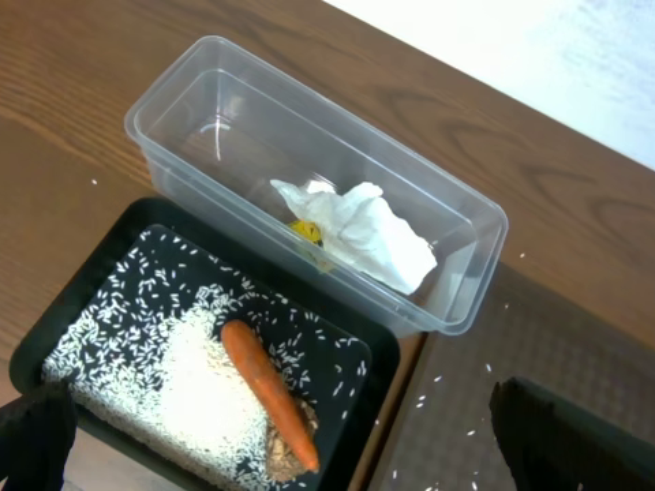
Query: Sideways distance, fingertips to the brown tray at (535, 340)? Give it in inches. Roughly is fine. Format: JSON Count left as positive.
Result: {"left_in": -10}
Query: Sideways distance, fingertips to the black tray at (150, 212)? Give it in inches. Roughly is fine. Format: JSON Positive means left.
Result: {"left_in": 5}
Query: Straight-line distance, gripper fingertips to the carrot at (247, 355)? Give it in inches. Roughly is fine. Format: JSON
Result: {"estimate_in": 11}
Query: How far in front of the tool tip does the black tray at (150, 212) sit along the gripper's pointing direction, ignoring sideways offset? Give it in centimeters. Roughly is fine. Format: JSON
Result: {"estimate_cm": 31}
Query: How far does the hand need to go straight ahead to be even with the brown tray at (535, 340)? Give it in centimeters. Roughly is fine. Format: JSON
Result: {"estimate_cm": 29}
